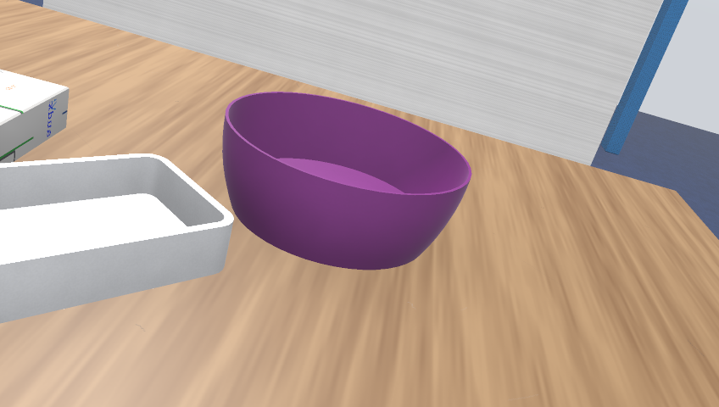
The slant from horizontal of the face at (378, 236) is 77°.
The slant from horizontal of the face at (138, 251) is 90°.
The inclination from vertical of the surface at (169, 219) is 90°.
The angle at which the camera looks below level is 24°.
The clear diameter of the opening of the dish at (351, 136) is 121 millimeters.
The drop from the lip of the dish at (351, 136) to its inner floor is 37 millimeters.
